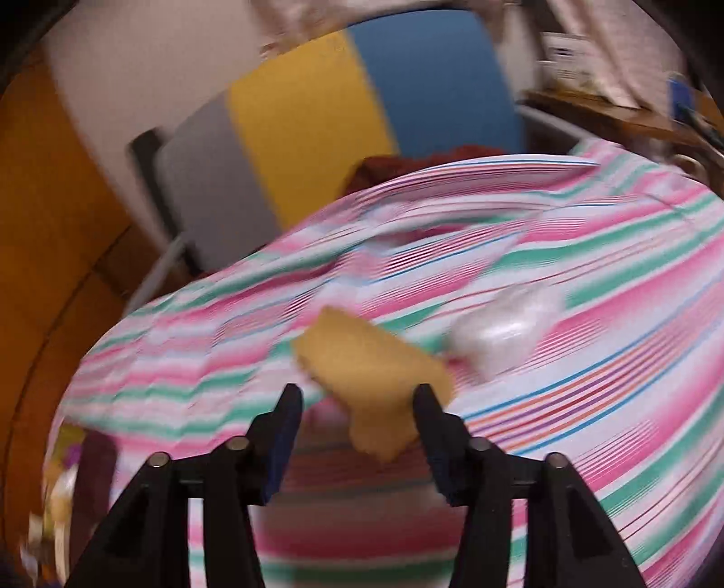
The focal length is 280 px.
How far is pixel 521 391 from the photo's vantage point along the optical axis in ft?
0.445

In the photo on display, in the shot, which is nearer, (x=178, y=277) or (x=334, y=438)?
(x=334, y=438)

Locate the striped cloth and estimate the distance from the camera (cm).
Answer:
(588, 362), 12.5 cm

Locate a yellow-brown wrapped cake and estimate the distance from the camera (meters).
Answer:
(371, 380), 0.121 meters

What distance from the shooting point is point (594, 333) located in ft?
0.434

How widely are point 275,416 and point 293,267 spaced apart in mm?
190

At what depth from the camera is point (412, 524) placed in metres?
0.112

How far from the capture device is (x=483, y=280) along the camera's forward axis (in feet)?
0.593

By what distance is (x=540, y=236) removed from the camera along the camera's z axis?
18.8cm

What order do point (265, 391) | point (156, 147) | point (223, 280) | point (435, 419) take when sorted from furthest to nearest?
point (156, 147) > point (223, 280) > point (265, 391) > point (435, 419)

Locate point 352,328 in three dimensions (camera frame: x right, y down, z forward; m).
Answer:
(-0.001, 0.006, 0.141)

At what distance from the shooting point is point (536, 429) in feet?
0.389

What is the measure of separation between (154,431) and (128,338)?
0.286 meters

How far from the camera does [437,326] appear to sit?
174 millimetres

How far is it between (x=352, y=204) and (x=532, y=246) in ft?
0.583

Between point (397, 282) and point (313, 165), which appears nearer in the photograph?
point (397, 282)

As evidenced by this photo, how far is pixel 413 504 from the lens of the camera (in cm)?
12.0

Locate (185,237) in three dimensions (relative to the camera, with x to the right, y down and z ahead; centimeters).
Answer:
(-61.3, -28.5, 84.1)

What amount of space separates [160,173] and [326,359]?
103.7 centimetres
